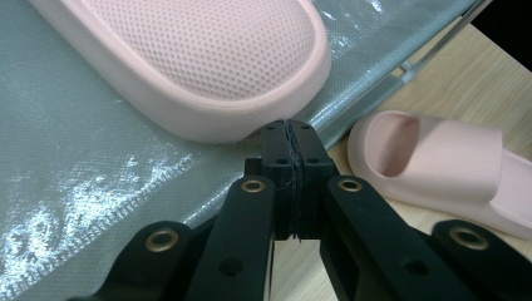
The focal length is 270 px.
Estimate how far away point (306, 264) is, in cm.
27.7
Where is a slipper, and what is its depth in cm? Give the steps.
Position in the image: (434, 162)
Edge pixels: (434, 208), (460, 121)
Apparent size = √((460 − 434)² + (208 − 121)²) = 91 px
Physical size ≈ 9.6 cm
Distance from the camera = focal length × physical size ÷ apparent size = 270 × 9.6 ÷ 91 = 28.5 cm
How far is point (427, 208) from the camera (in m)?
0.31
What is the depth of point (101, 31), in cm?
11.4
